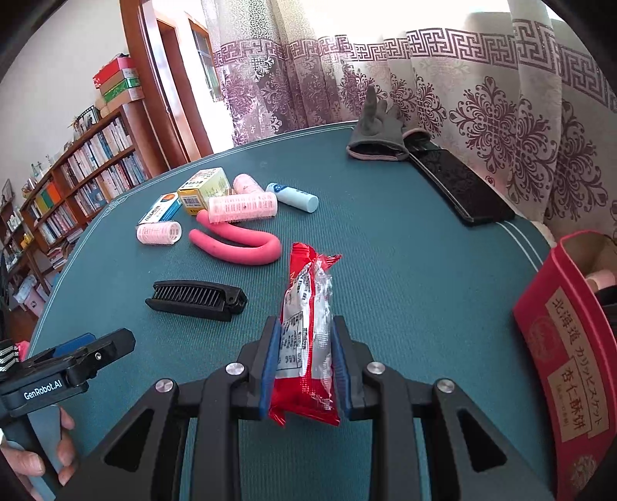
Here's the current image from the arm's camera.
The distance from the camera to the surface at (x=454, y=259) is 6.6 in.
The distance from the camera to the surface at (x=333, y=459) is 3.7 in.
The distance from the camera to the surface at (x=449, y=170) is 9.6 in.
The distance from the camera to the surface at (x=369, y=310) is 6.1 in.
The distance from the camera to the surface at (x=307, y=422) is 4.4 in.
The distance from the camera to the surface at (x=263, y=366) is 3.1 in.
